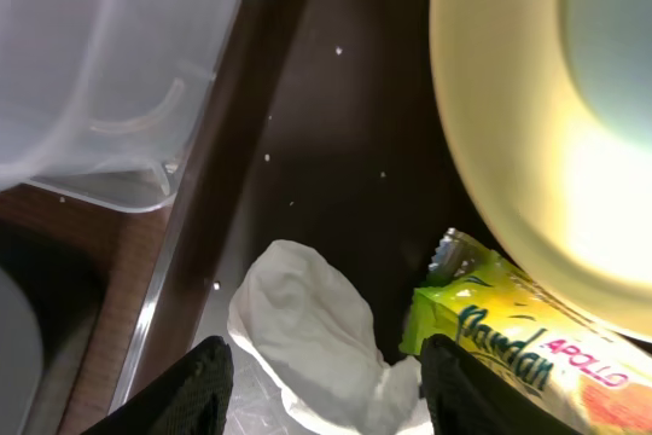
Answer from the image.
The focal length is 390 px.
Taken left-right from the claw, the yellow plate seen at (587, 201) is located 88 millimeters to the right.
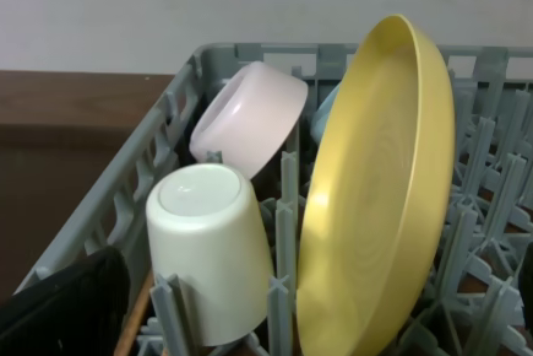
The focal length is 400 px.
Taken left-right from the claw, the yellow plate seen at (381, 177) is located 39 millimeters to the right.
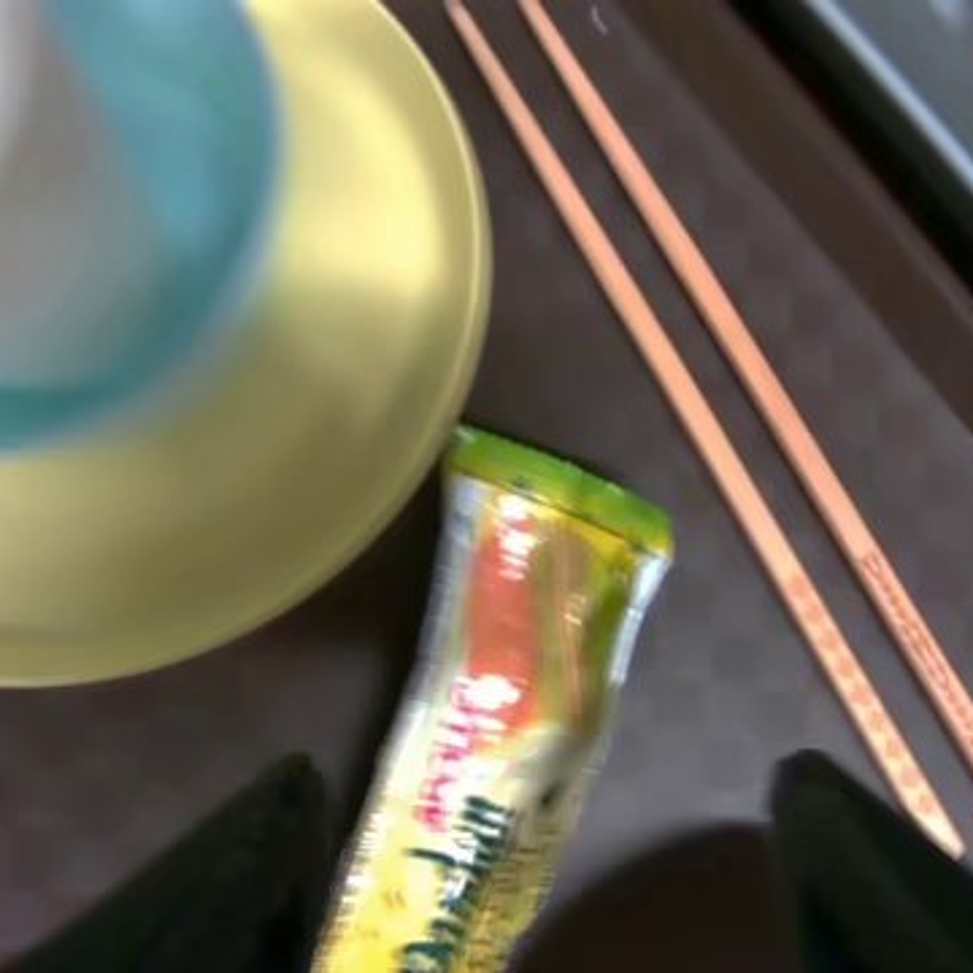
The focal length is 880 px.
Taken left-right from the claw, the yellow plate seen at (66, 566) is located 106 millimeters to the left.
